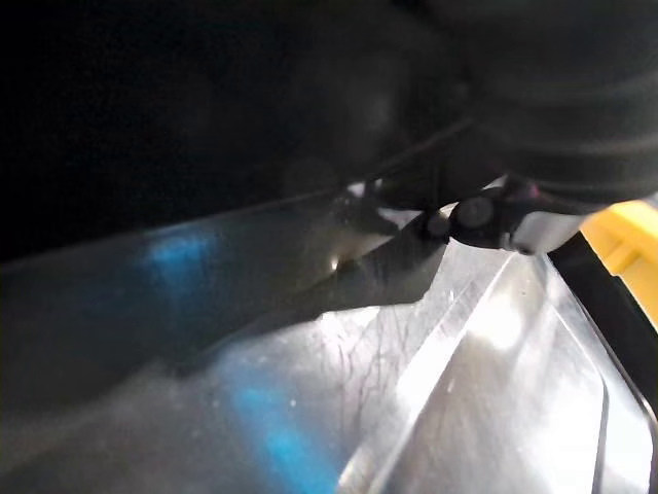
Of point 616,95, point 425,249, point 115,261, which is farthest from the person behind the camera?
point 425,249

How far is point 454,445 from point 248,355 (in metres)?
0.070

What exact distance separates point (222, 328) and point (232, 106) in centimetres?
5.1

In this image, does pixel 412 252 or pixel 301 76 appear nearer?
pixel 301 76

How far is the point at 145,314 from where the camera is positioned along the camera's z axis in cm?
6.2

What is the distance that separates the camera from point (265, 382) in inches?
2.82

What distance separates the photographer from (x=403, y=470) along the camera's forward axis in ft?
0.266

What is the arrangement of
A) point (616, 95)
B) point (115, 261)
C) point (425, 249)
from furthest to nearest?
point (425, 249)
point (115, 261)
point (616, 95)

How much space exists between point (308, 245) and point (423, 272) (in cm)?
4.9

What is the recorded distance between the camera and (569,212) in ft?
0.203

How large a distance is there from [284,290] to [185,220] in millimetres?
29

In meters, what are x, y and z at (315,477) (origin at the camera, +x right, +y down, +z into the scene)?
(-0.005, 0.048, 0.068)

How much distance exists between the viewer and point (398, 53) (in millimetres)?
64

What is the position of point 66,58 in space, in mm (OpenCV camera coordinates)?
(-49, -36, 55)

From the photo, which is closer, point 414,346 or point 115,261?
point 115,261

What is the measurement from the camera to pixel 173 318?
65mm

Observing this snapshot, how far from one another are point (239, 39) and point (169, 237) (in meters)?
0.044

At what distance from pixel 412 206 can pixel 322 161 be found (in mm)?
34

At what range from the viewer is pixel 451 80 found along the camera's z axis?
0.204 feet

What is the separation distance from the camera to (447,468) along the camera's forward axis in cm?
8.9

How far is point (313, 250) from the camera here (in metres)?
0.087

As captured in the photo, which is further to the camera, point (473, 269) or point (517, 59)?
point (473, 269)

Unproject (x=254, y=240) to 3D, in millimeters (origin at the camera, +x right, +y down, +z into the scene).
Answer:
(-21, -4, 78)
